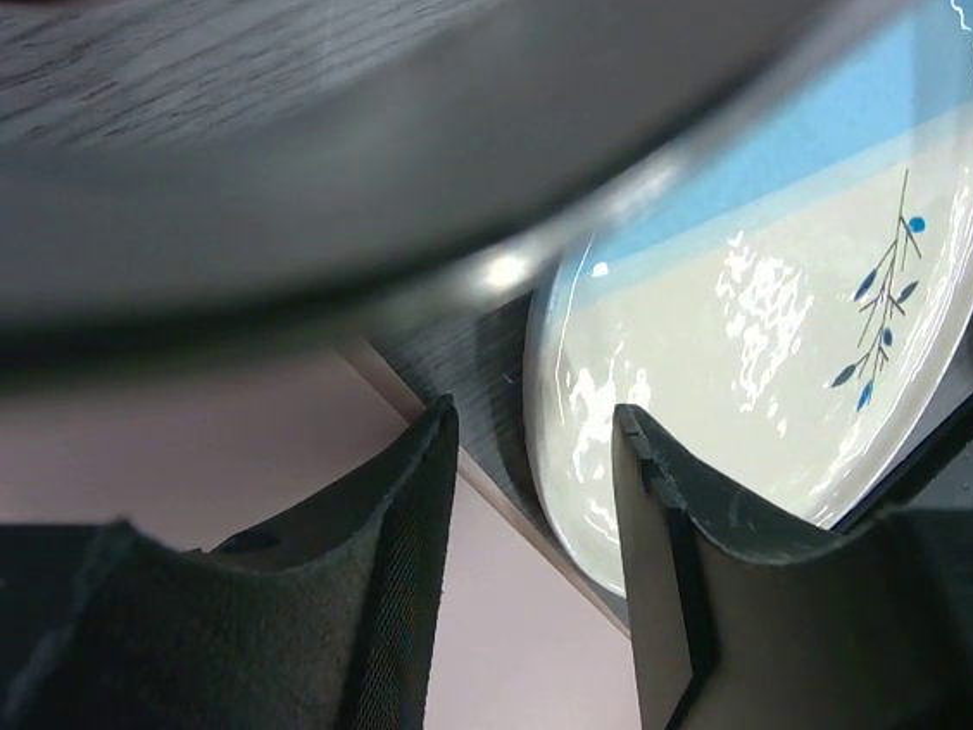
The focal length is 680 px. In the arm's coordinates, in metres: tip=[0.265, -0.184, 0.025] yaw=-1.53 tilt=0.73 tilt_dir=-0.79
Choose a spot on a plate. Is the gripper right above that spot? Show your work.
Plate: pixel (780, 311)
Spot straight below the gripper: (527, 393)
Offset right in the picture: about 0.091 m
Offset up in the picture: about -0.002 m
Picture right, in the arm's axes = (cos(yaw), sin(yaw)) = (cos(-1.53), sin(-1.53)) = (0.041, -0.999)
Picture up, in the arm's axes = (-sin(yaw), cos(yaw)) = (0.999, 0.041)
Move = offset right * picture right + offset up * picture up = 0.091 * (0.041, -0.999) + (-0.002) * (0.999, 0.041) = (0.002, -0.091) m
New position = tip + move = (0.265, -0.184) + (0.002, -0.091) = (0.267, -0.275) m
Length of the move = sqrt(0.002^2 + (-0.091)^2) = 0.091 m
Lined up (within 0.02 m)? 0.091 >= 0.02, so no
